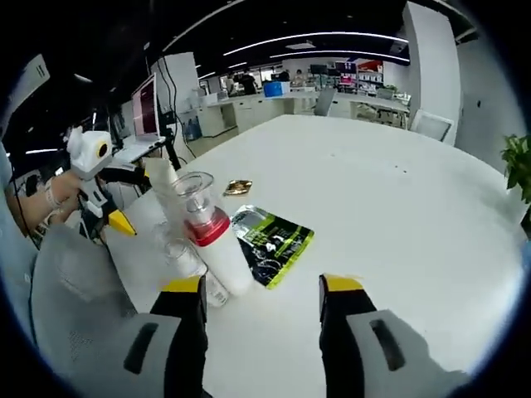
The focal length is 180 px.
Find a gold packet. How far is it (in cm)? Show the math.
Position in the image: (238, 186)
Endpoints: (226, 187), (250, 187)
Size in pixels = 250 - 226 = 24 px
Actual size: about 6.0 cm
Distance from the camera = focal length * actual size / size in pixels = 180 * 6.0 / 24 = 45.0 cm
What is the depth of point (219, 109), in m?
3.39
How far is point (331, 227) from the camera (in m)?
0.27
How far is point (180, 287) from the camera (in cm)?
8.2
